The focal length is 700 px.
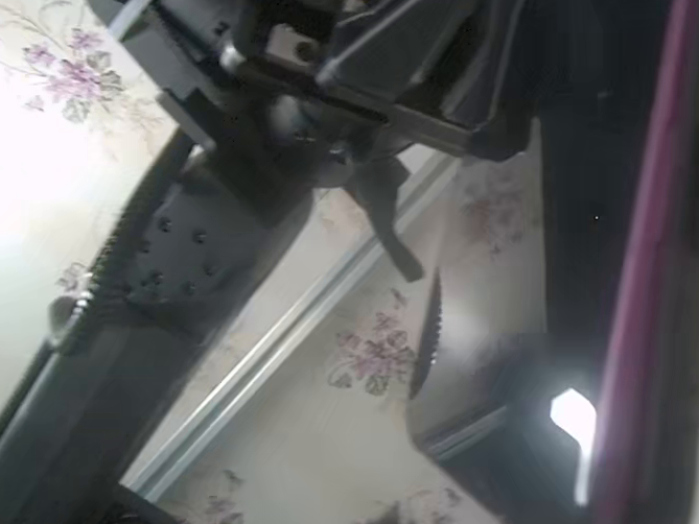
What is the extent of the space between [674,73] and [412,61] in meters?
0.112

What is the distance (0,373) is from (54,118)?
23.1cm

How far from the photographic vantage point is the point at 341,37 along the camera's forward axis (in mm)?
197

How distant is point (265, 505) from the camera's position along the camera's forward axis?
32.54 inches

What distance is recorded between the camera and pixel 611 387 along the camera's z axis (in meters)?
0.086

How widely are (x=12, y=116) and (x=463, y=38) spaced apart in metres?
0.663

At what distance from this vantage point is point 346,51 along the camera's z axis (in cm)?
19.6

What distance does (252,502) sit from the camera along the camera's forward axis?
2.712 ft

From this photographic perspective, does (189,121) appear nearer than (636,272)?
No

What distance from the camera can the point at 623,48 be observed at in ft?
0.329

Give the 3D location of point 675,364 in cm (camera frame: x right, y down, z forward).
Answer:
(4.1, 1.3, 8.3)

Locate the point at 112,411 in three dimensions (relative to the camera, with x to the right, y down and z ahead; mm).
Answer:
(-99, 60, 381)

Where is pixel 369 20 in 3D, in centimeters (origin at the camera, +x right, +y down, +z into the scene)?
(0.6, -6.0, 18.9)

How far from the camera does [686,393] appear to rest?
0.274 feet

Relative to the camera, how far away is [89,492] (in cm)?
41.0

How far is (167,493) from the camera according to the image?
82.5 cm

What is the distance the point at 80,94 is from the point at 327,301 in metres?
0.295

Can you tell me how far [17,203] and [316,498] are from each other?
39.7 centimetres

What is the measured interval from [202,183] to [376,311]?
19.13 inches
